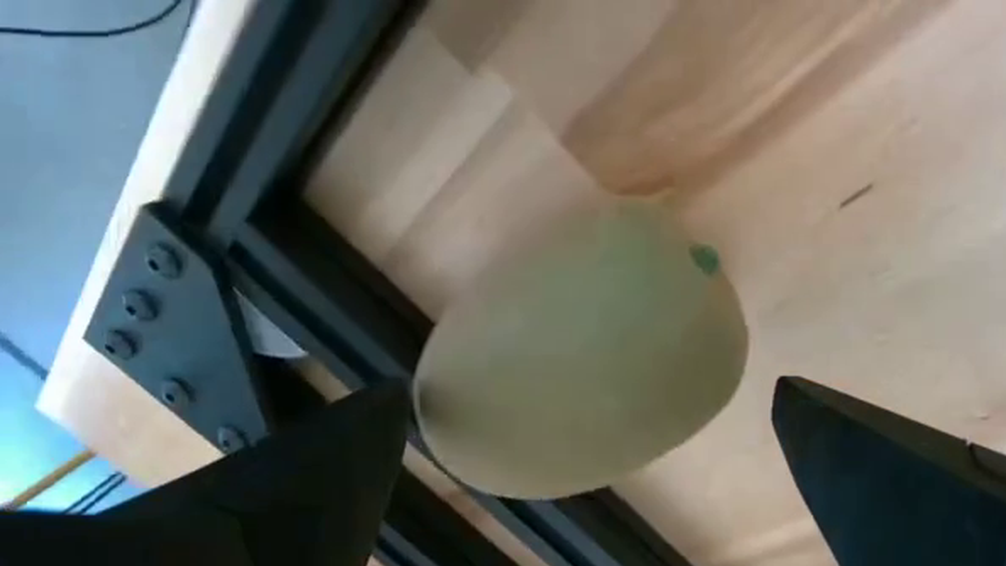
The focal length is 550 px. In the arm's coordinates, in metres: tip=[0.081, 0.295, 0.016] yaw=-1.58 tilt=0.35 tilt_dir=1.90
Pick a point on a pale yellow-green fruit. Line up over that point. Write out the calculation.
Pale yellow-green fruit: at (581, 366)
Spot straight below the gripper: (597, 405)
Error right in the image: about -0.001 m
Error up in the image: about 0.014 m
Image right, in the arm's axes = (cos(yaw), sin(yaw)) = (cos(-1.58), sin(-1.58)) = (-0.009, -1.000)
Image up, in the arm's axes = (-sin(yaw), cos(yaw)) = (1.000, -0.009)
Move = error right * image right + error up * image up = -0.001 * (-0.009, -1.000) + 0.014 * (1.000, -0.009) = (0.014, 0.001) m
Target = tip + move = (0.081, 0.295) + (0.014, 0.001) = (0.095, 0.296) m
Length of the move = sqrt(0.014^2 + 0.001^2) = 0.014 m
Already lined up (within 0.02 m)? 0.014 < 0.02, so yes
